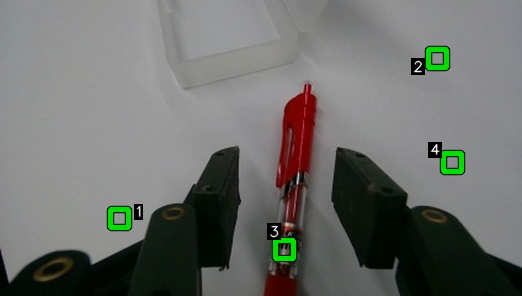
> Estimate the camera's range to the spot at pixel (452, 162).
Depth: 12.6 cm.
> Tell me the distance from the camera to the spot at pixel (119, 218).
Maybe 12.0 cm.
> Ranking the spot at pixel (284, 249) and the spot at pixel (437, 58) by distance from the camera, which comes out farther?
The spot at pixel (437, 58), it's more distant.
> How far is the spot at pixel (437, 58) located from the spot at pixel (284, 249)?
They're about 14.2 cm apart.
